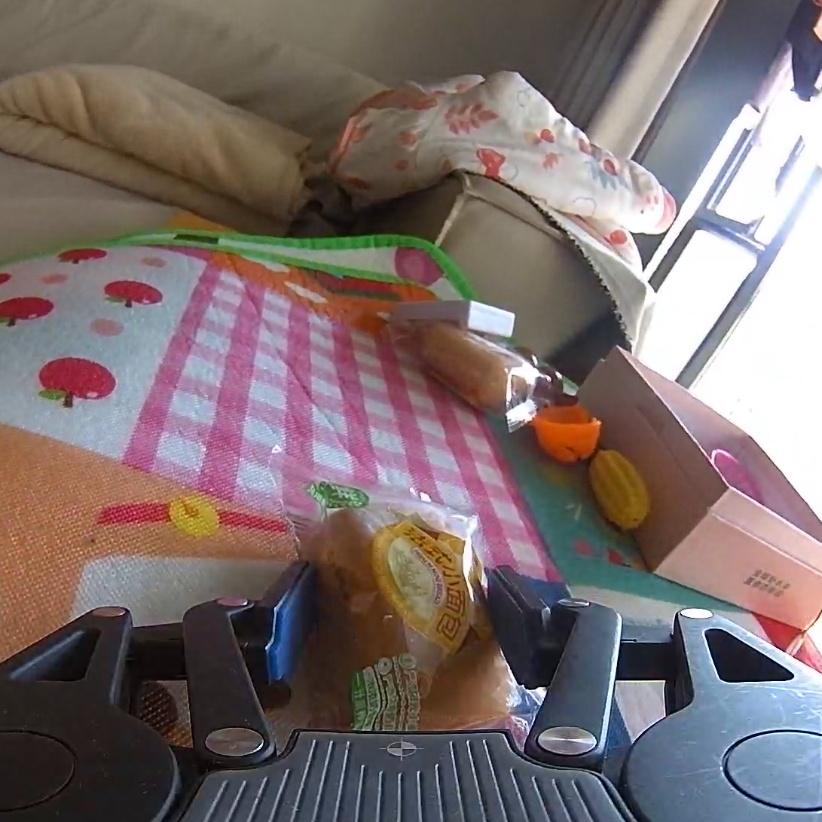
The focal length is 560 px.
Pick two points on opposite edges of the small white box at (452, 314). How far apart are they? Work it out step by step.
Actual size ~ 8.9 cm
Endpoints: (393, 308), (514, 322)
Size in the image = sqrt((514 - 393)**2 + (322 - 308)**2) = 122 px
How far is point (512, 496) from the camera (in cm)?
29.1
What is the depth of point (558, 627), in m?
0.10
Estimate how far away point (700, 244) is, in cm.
286.0
